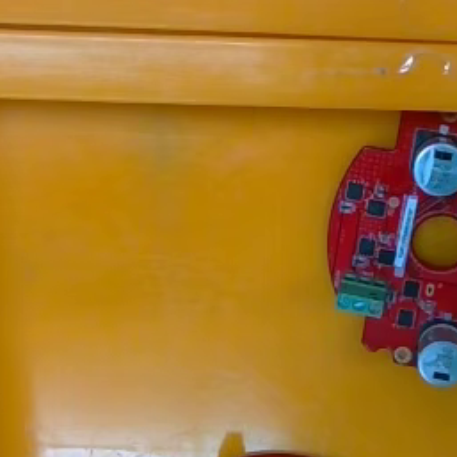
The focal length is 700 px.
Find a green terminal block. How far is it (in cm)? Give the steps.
Pixel: (354, 294)
Endpoints: (339, 292), (384, 301)
Span in the image = √((384 - 339)² + (301 - 292)²) = 46 px
True span ≈ 1.5 cm
Distance = focal length × true span / span in the image = 700 × 1.5 / 46 = 22.8 cm
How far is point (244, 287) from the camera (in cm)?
24.0
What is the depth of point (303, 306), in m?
0.243
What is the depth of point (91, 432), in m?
0.258
